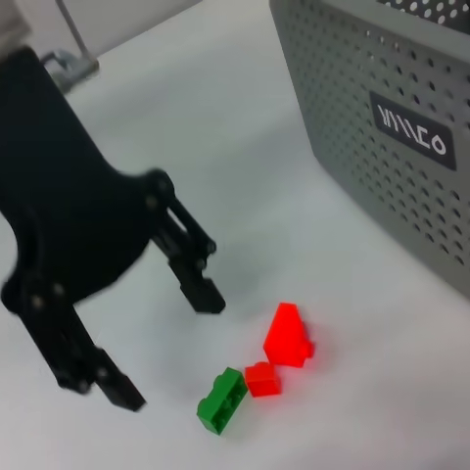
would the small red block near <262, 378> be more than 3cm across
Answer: no
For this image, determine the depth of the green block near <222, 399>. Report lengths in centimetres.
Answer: It's about 30.1cm away.
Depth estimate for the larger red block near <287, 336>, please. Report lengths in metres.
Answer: It's 0.312m away.
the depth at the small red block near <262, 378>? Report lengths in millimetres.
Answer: It's 301mm away.
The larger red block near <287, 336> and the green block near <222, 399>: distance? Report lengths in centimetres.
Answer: 4.8cm or so.
